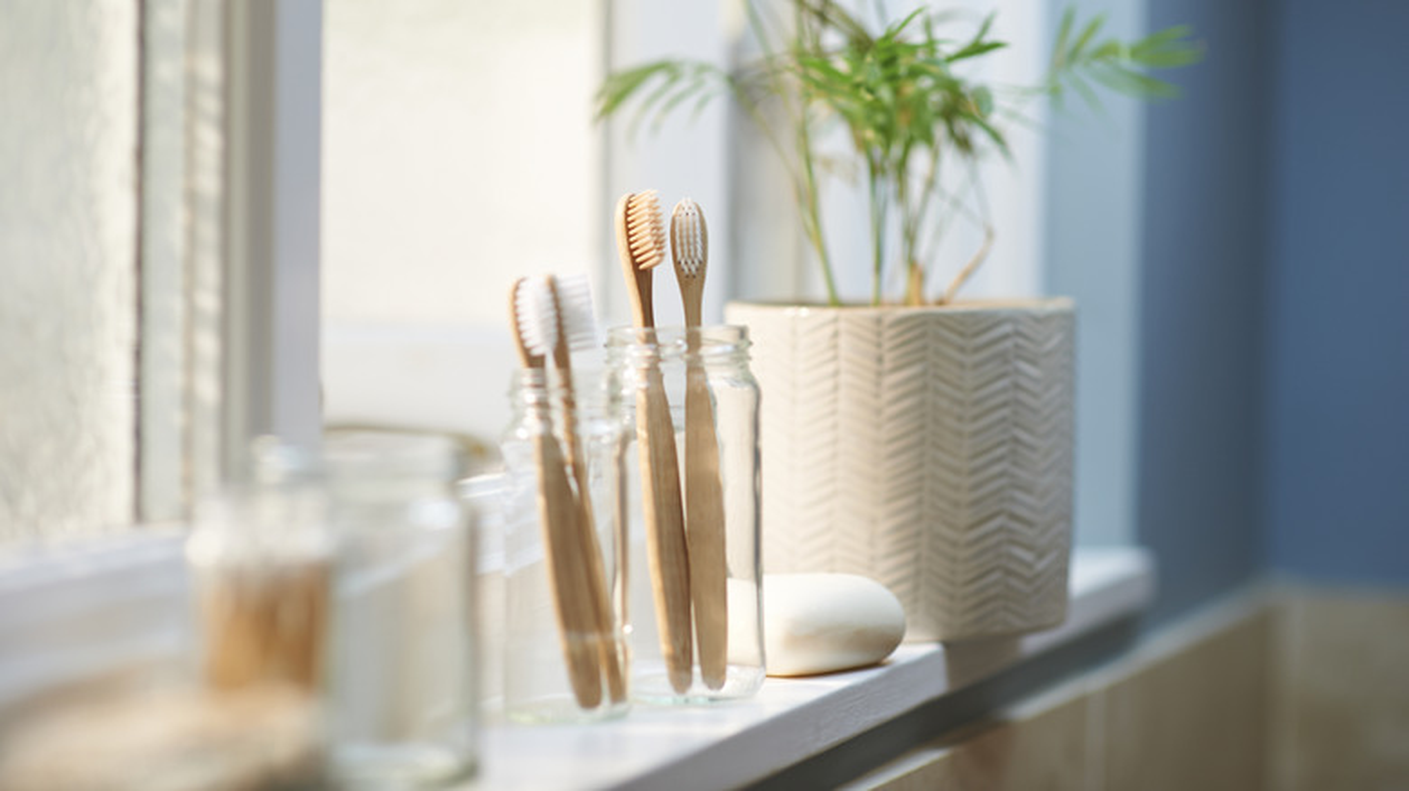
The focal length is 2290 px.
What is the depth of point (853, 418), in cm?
98.7
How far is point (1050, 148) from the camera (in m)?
1.41
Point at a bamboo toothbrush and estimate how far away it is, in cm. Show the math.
Position in the image: (658, 446)
Edges: (636, 194), (680, 692)
Size in pixels = sqrt((680 - 636)**2 + (692 - 194)**2) = 500 px
Real size ~ 18.7 cm
Distance = focal length * real size / size in pixels = 2290 * 18.7 / 500 = 85.6 cm
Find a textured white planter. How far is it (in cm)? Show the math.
Position in the image: (922, 454)
Edges: (774, 306), (1063, 616)
Size in pixels = sqrt((1063 - 774)**2 + (616 - 306)**2) = 424 px
Real size ~ 18.5 cm
Distance = focal length * real size / size in pixels = 2290 * 18.5 / 424 = 99.9 cm
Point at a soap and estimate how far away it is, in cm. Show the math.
Position in the image: (828, 623)
Edges: (765, 625), (904, 620)
Size in pixels = sqrt((904 - 765)**2 + (625 - 620)**2) = 139 px
Real size ~ 5.7 cm
Distance = focal length * real size / size in pixels = 2290 * 5.7 / 139 = 93.9 cm
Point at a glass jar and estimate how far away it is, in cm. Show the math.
Position in the image: (690, 511)
Edges: (680, 327), (701, 699)
Size in pixels = sqrt((701 - 680)**2 + (699 - 327)**2) = 373 px
Real size ~ 14.0 cm
Distance = focal length * real size / size in pixels = 2290 * 14.0 / 373 = 86.0 cm
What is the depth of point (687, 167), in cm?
121.2
